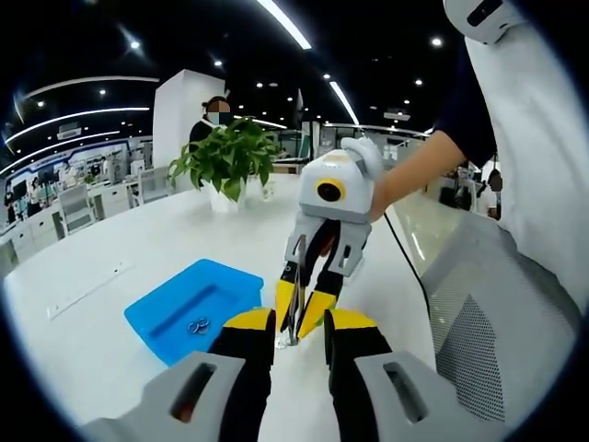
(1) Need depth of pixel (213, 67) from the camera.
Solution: Approximately 2450 mm.
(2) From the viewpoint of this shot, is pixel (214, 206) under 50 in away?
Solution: Yes.
